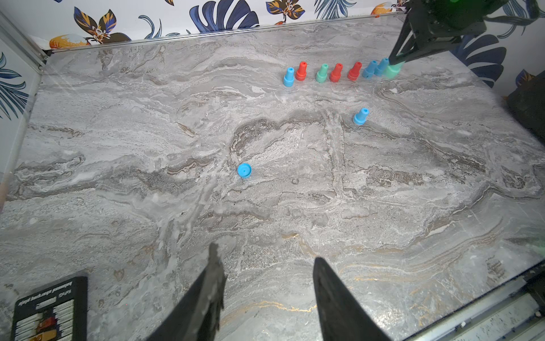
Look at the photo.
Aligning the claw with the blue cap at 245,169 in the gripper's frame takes 0.043m to the left and 0.086m down.
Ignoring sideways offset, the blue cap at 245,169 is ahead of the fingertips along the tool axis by 0.246m.
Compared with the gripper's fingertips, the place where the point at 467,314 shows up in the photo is lower.
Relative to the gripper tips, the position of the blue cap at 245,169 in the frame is higher.
